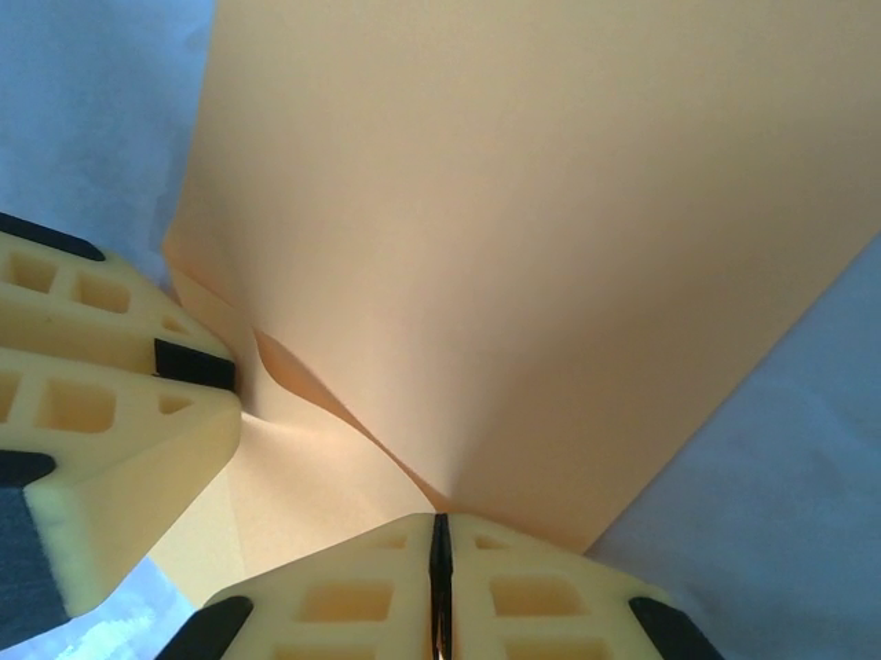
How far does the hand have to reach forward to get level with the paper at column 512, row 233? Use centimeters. 0.6
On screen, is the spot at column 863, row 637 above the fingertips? no
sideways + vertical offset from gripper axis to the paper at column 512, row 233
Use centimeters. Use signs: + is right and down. (0.9, -5.2)
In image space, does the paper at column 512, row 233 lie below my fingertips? no
